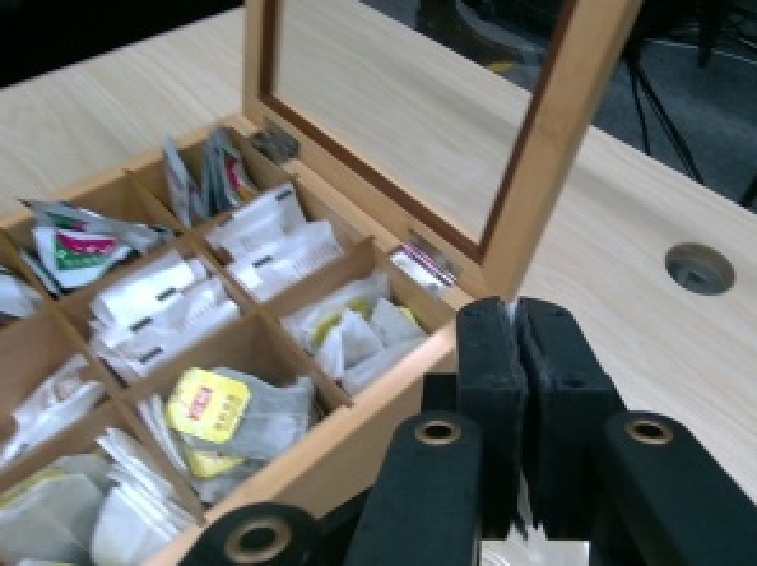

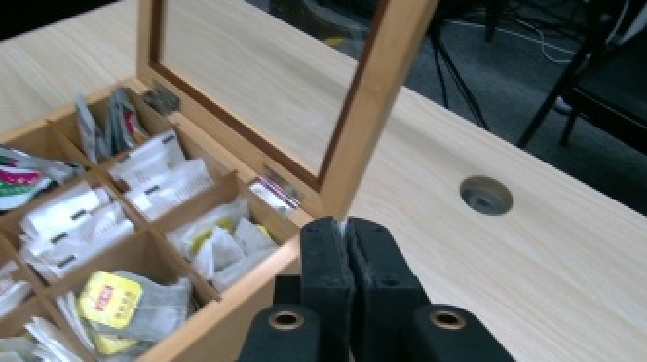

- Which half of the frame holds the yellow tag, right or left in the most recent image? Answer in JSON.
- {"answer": "left"}
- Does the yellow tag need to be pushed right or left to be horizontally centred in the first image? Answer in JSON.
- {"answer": "right"}
